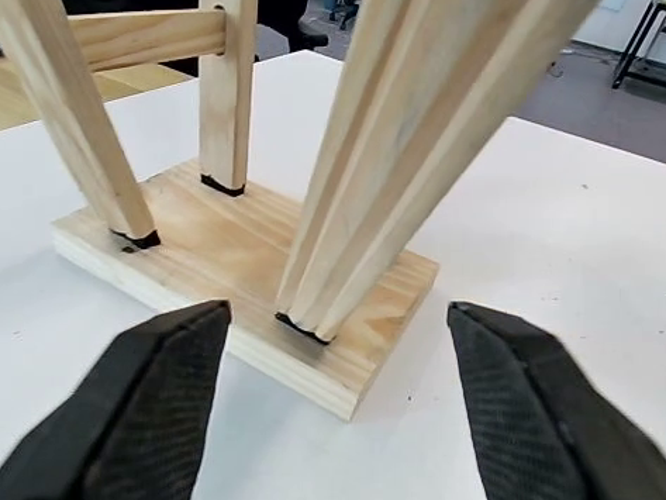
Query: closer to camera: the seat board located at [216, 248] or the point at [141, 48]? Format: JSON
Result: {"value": "point at [141, 48]"}
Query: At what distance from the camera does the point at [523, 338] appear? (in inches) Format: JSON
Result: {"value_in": 2.8}
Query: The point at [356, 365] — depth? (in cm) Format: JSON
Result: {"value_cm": 22.6}
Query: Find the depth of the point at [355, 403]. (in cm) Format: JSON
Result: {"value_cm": 21.9}
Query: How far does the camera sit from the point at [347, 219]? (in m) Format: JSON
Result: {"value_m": 0.144}
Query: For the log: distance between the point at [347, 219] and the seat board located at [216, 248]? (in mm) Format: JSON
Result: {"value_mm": 167}
